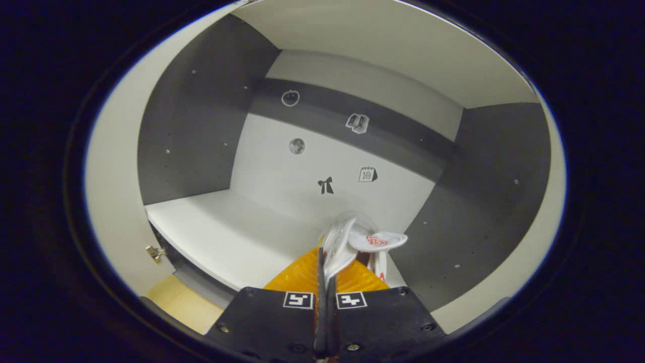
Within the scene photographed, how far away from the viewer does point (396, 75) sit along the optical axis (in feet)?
0.865

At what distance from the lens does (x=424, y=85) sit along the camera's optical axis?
0.838 feet

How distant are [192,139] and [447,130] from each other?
537 mm

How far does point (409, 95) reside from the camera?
0.275 metres

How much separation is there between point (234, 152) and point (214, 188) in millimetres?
119

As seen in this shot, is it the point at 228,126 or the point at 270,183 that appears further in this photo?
the point at 270,183

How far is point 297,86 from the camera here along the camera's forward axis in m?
0.310

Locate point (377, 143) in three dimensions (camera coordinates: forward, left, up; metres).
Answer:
(0.326, -0.116, 0.102)

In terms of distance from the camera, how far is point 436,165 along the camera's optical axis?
0.306 meters

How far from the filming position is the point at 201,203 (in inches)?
10.73

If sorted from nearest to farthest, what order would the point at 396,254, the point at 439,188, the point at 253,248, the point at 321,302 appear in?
the point at 321,302, the point at 253,248, the point at 439,188, the point at 396,254

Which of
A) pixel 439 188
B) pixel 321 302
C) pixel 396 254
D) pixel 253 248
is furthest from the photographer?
pixel 396 254

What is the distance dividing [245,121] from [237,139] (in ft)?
0.184

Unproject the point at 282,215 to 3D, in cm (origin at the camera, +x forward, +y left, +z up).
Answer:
(41.5, 10.9, -9.0)

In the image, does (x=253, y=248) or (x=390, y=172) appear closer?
(x=253, y=248)

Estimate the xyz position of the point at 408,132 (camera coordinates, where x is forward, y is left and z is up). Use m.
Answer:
(0.303, -0.188, 0.132)

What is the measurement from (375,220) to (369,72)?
406 mm

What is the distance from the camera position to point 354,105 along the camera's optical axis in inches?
12.14

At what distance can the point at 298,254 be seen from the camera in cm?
26.5

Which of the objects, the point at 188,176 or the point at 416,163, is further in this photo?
the point at 416,163

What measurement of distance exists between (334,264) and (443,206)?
271mm

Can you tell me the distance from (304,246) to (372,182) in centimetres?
21.5

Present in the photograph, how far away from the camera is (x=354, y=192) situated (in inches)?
14.45
